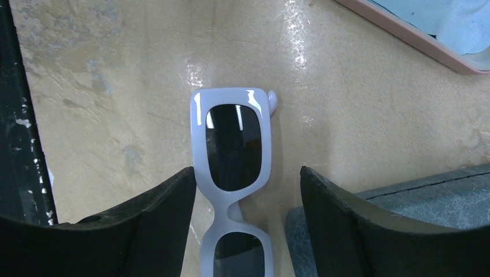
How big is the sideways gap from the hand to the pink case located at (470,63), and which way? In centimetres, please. right: 12.9cm
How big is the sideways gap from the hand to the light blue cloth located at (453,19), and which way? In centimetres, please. right: 11.6cm
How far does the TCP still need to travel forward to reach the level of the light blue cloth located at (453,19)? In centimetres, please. 6.2cm
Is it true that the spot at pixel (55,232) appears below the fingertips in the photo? yes
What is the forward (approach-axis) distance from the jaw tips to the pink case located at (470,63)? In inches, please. 1.9in
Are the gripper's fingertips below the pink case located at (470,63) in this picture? yes
